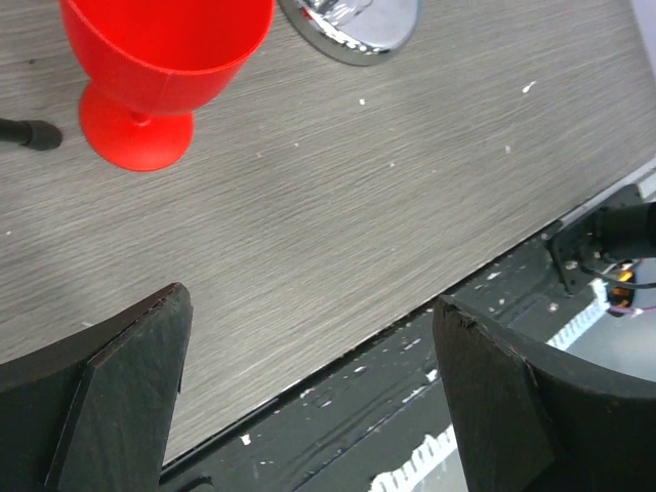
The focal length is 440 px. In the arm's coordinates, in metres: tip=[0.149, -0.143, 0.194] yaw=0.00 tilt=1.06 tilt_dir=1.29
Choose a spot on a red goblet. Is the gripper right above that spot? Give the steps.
Red goblet: at (161, 50)
Where the gripper would land: (198, 301)
Offset right in the picture: about -0.042 m
Offset up in the picture: about 0.137 m
Picture right, in the arm's axes = (cos(yaw), sin(yaw)) = (cos(0.00), sin(0.00)) = (1.000, 0.000)
Picture up, in the arm's axes = (-sin(yaw), cos(yaw)) = (0.000, 1.000)
Move = offset right * picture right + offset up * picture up = -0.042 * (1.000, 0.000) + 0.137 * (0.000, 1.000) = (-0.042, 0.137) m
Target = tip + move = (0.149, -0.143) + (-0.042, 0.137) = (0.107, -0.006) m
Length of the move = sqrt((-0.042)^2 + 0.137^2) = 0.143 m
Lined up (within 0.02 m)? 0.143 >= 0.02, so no
